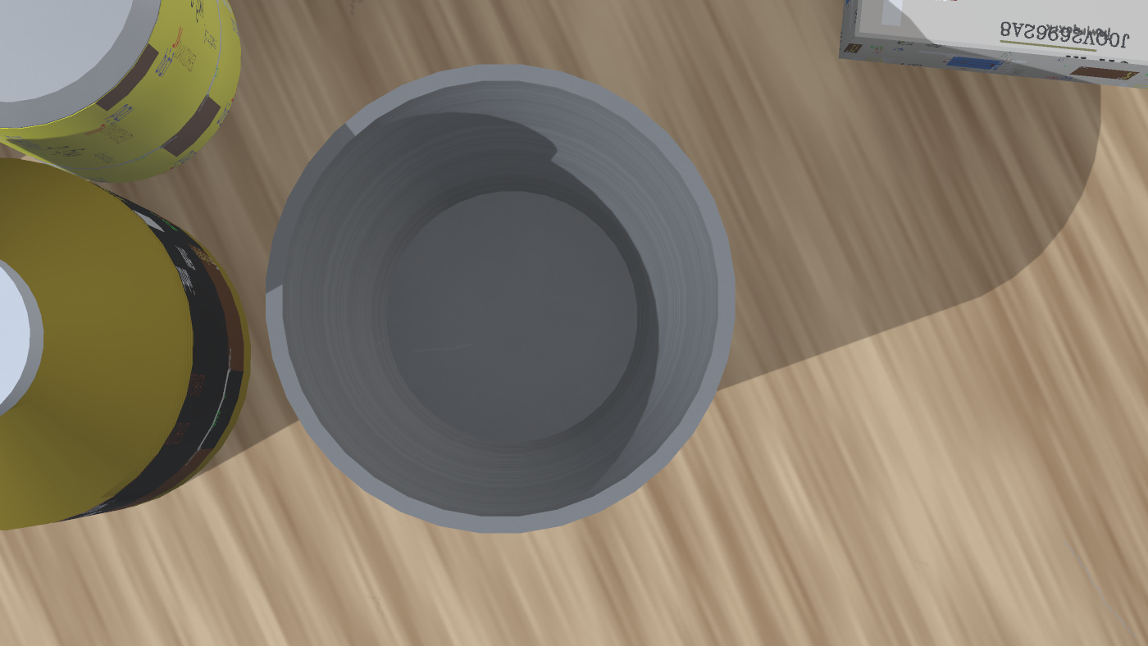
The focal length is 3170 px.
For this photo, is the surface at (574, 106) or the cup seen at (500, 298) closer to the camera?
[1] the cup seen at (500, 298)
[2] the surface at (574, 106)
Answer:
2
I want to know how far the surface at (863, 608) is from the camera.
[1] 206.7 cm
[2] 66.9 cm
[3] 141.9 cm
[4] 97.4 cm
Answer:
2
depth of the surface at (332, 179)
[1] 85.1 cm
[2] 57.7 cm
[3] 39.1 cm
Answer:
2
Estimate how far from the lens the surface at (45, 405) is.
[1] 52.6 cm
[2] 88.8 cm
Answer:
1
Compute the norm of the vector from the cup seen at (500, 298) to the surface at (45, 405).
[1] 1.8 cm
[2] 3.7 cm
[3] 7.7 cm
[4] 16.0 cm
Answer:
4
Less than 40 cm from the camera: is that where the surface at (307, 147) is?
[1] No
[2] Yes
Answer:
1
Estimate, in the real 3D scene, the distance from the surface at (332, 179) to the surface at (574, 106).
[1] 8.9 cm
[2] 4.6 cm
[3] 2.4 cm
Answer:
2
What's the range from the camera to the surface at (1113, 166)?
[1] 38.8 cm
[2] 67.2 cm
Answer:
2
